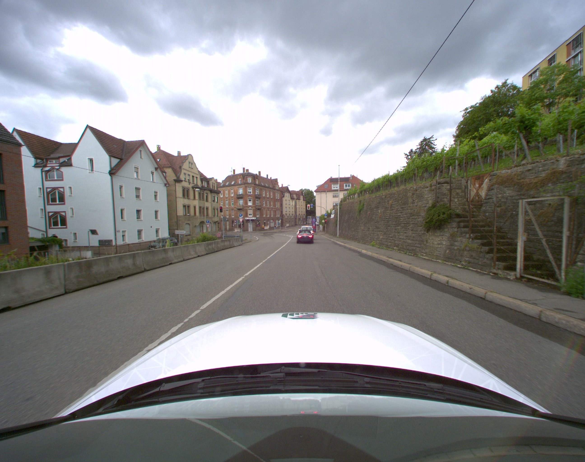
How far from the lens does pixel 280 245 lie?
69.1 ft

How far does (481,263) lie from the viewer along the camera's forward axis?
6609 millimetres

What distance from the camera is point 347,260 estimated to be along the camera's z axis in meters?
10.4

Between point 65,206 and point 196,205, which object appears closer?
point 65,206

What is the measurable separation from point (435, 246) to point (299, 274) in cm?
595

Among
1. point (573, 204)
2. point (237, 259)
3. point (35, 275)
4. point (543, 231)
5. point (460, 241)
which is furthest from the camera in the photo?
point (237, 259)

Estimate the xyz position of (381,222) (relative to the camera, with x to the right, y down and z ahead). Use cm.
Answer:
(604, -52, 1560)

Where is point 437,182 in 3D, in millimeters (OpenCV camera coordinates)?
(5933, -1961, 9248)

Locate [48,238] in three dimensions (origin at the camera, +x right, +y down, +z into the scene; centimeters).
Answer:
(-2722, 92, 2404)

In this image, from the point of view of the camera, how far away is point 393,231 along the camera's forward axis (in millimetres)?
13251

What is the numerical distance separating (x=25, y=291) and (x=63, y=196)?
33.3 meters

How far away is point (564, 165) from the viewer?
227 inches

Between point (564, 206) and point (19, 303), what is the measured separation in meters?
13.3

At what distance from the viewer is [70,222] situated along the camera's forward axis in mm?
26165

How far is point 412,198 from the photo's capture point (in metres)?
11.6

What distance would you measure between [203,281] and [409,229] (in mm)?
9995

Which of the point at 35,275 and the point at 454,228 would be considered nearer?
the point at 35,275

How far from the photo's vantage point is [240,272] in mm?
7697

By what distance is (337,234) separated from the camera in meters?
34.1

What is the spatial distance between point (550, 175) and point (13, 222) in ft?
103

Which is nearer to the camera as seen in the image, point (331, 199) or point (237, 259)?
point (237, 259)

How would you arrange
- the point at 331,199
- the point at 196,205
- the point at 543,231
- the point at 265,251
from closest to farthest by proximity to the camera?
1. the point at 543,231
2. the point at 265,251
3. the point at 196,205
4. the point at 331,199

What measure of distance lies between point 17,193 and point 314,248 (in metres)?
24.2
